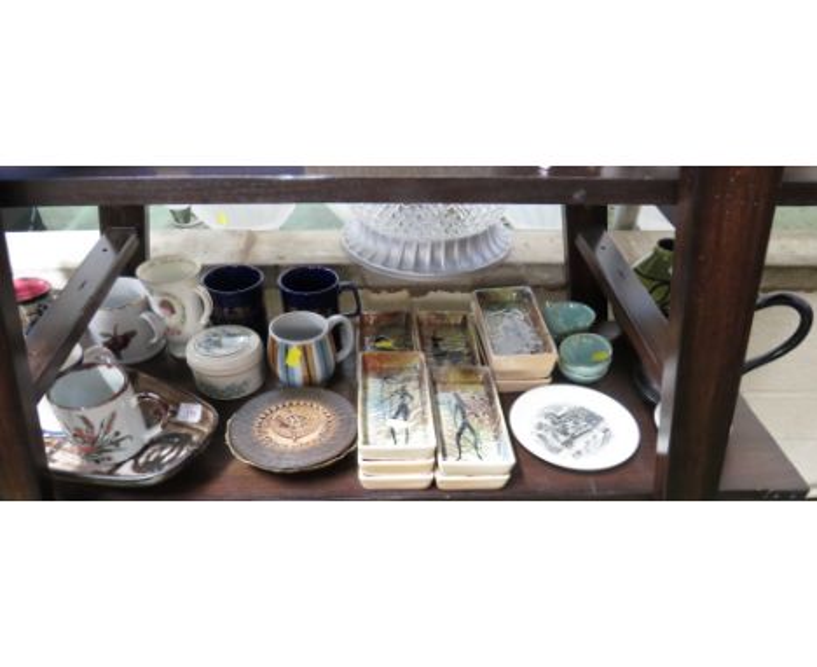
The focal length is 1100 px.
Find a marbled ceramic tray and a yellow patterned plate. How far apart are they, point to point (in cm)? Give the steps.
Marbled ceramic tray: at (152, 454), depth ~ 133.2 cm
Yellow patterned plate: at (294, 430), depth ~ 137.7 cm
Gap in the image plane ~ 16.8 cm
Depth gap = 137.7 - 133.2 = 4.5 cm
Distance = sqrt(gap in the image plane**2 + depth gap**2) = sqrt(16.8**2 + 4.5**2) = 17.4 cm
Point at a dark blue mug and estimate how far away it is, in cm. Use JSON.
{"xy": [316, 292], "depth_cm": 148.6}
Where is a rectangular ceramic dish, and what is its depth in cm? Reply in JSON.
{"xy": [470, 423], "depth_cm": 138.1}
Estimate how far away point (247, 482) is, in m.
1.313
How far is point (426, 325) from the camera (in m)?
1.584
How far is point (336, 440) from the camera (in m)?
1.357
